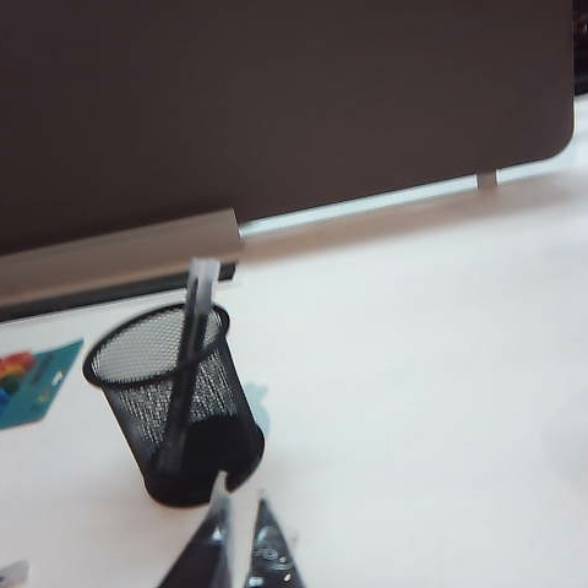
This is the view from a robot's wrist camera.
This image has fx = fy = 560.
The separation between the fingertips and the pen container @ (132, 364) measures 29.3 centimeters.
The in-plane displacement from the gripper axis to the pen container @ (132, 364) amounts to 10.3 centimeters to the left and 15.4 centimeters down.
